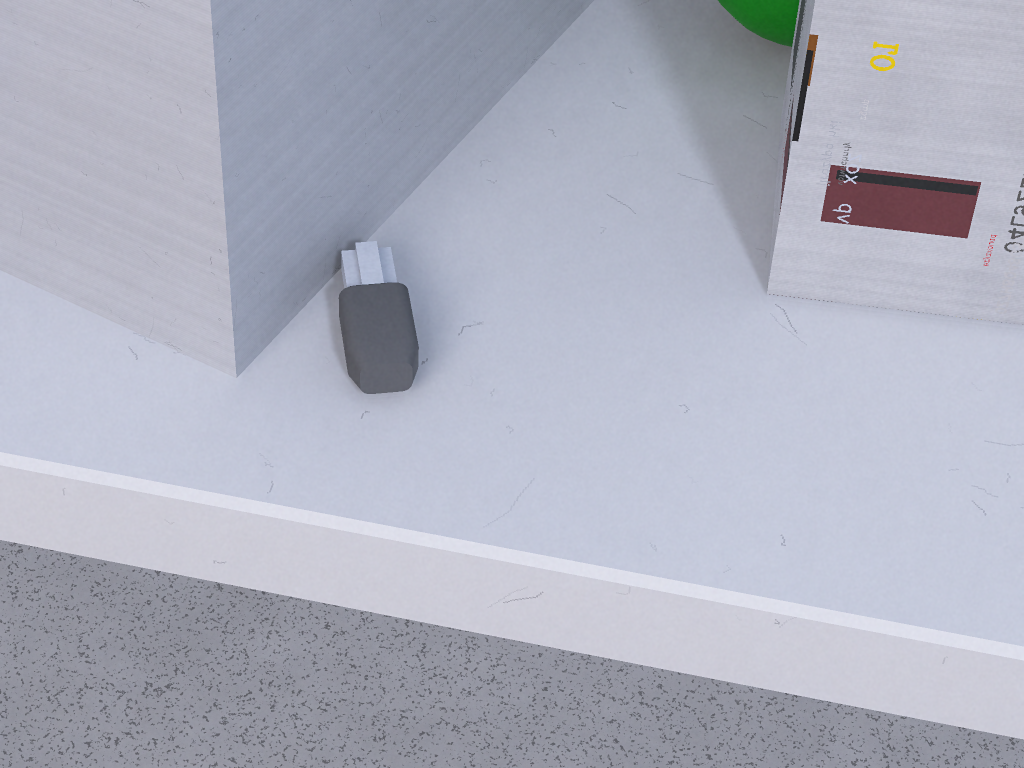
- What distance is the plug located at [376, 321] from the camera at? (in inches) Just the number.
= 19.8
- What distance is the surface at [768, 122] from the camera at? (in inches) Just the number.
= 22.8
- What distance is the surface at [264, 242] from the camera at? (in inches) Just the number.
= 19.4
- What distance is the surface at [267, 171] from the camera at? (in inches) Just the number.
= 19.0
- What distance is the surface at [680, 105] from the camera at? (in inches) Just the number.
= 22.9
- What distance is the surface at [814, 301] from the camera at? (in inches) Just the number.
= 21.0
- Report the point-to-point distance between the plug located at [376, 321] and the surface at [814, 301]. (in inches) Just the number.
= 4.2
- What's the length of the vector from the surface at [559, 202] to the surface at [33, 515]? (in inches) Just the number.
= 5.9
